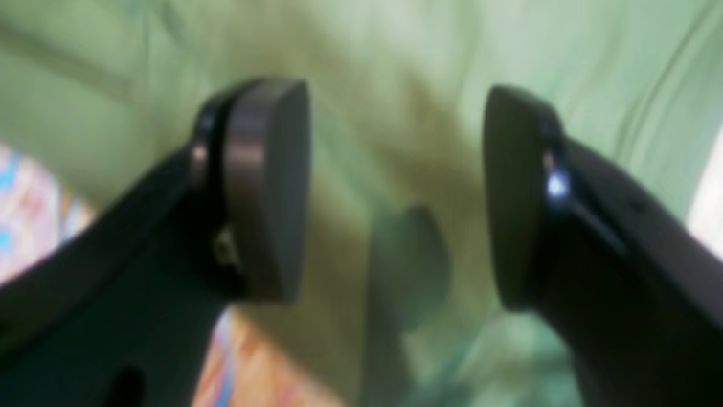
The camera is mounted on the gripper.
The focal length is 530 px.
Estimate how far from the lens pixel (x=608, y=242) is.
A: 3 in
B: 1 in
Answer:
A
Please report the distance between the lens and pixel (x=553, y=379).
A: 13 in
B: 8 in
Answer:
B
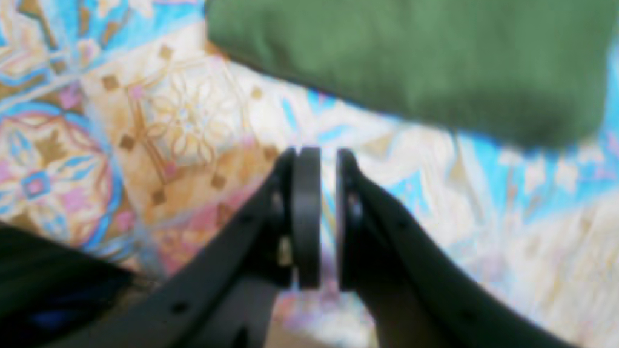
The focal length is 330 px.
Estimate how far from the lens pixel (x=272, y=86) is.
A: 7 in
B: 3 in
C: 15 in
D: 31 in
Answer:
A
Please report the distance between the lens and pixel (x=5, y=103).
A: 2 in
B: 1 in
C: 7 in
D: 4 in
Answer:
C
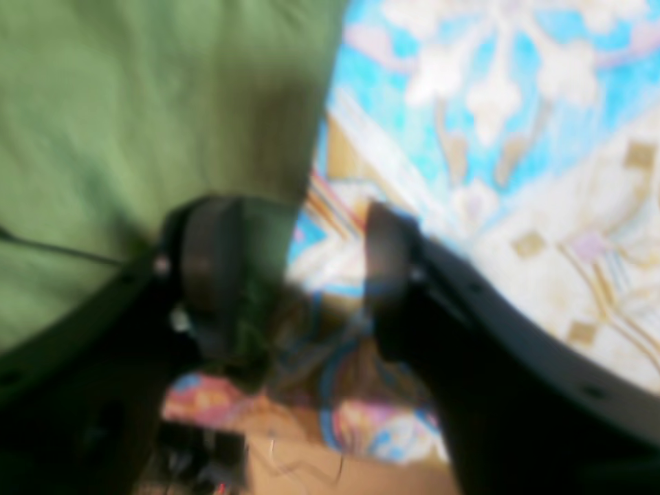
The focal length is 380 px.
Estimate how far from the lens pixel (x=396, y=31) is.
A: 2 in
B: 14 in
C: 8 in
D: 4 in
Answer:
D
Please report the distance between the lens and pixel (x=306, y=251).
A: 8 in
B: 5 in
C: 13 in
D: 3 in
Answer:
B
